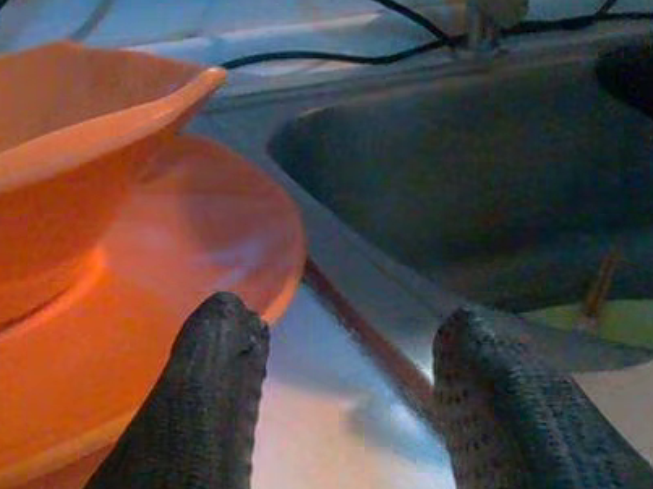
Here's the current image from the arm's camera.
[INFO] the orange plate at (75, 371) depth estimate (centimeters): 16.8
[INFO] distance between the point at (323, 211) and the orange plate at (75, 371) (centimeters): 11.5
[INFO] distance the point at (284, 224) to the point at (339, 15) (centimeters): 35.2
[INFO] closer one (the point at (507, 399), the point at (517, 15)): point at (507, 399)
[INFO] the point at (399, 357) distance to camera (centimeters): 16.9
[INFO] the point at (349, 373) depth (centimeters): 17.0
